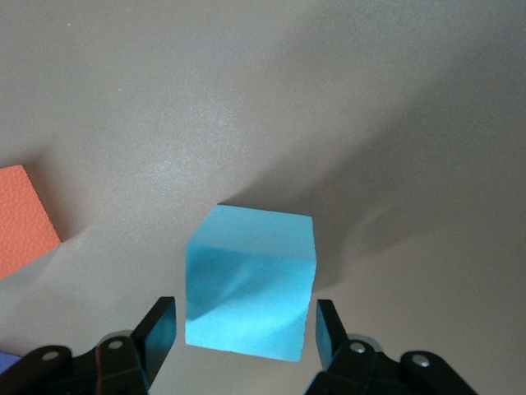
<question>Which vertical edge of the picture, right or left, is nearest to the orange block at pixel (28, 234)?</question>
<answer>left</answer>
<question>Wiping the photo from its right edge toward its left edge, which gets reached sooner, the orange block at pixel (28, 234) or the sky-blue block at pixel (251, 258)?</question>
<answer>the sky-blue block</answer>
